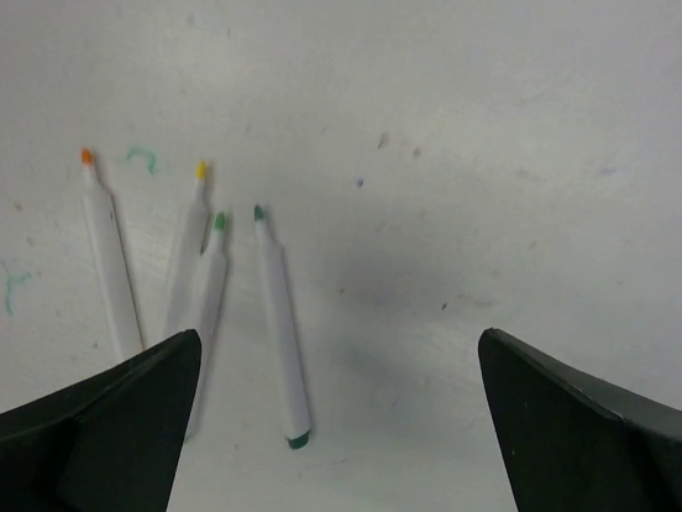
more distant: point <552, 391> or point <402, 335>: point <402, 335>
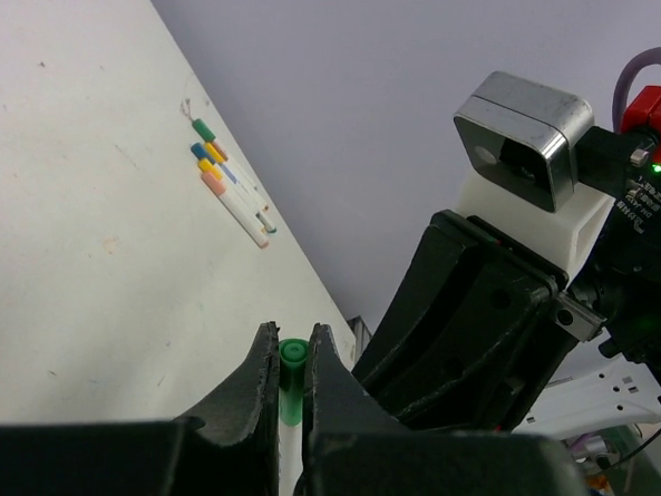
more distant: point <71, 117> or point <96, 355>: point <71, 117>
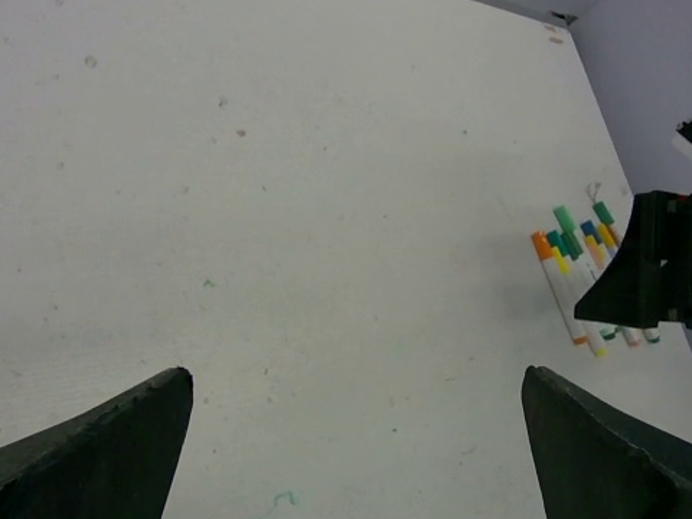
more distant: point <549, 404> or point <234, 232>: point <234, 232>
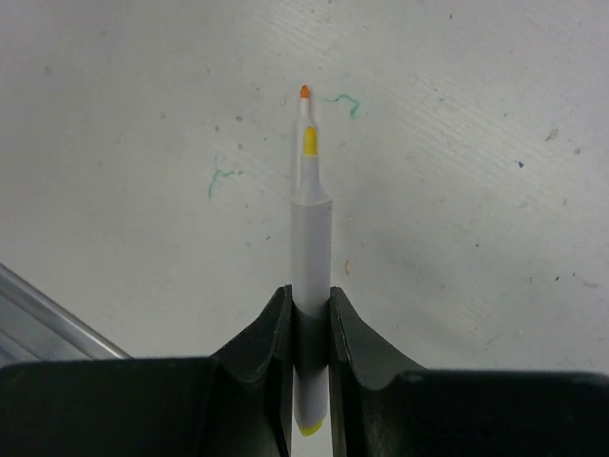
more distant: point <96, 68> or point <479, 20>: point <96, 68>
